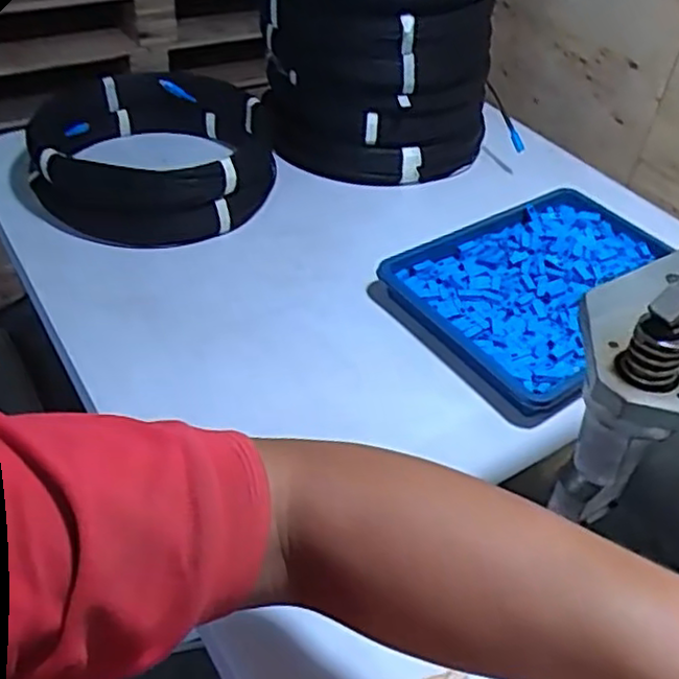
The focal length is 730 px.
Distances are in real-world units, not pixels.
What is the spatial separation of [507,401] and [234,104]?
1.632 ft

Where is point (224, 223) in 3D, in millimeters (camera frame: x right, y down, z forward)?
(-129, -131, 813)

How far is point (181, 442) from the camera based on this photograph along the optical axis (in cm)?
33.0

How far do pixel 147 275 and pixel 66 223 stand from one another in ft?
0.409

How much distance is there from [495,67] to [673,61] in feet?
1.006

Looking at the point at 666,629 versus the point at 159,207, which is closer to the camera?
the point at 666,629

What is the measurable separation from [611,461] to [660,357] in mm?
79

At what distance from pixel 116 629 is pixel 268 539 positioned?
0.250 feet

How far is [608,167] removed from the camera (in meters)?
1.090

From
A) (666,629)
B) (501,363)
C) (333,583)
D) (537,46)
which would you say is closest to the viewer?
(666,629)

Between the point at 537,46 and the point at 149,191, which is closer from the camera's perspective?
the point at 149,191

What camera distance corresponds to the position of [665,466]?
1.692ft

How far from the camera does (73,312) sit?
723mm

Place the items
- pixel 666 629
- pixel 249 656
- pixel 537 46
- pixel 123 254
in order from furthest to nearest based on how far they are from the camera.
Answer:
pixel 537 46
pixel 123 254
pixel 249 656
pixel 666 629

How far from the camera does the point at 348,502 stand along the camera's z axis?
0.337m

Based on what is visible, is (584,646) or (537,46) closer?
(584,646)

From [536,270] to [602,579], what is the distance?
55.2cm

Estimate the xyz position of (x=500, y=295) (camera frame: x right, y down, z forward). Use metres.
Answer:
(0.173, -0.048, 0.778)

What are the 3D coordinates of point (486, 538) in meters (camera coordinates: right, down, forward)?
(0.062, 0.084, 0.307)

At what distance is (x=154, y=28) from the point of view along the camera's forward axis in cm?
144.5

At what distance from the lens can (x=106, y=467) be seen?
30.0 centimetres

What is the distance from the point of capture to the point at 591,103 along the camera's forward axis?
1.087 m

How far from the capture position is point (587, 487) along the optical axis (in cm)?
46.3
